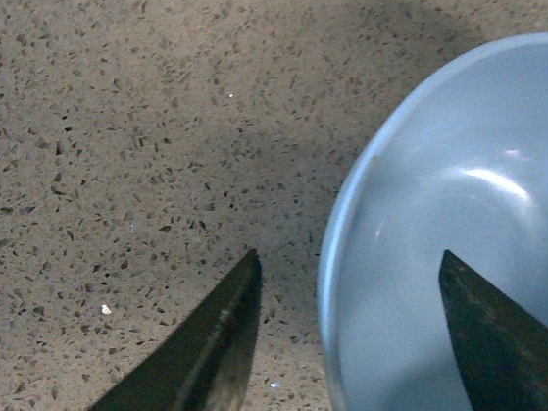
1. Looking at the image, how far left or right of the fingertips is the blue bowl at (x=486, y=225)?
5.6 centimeters to the right
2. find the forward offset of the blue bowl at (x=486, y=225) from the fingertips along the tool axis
3.7 centimeters
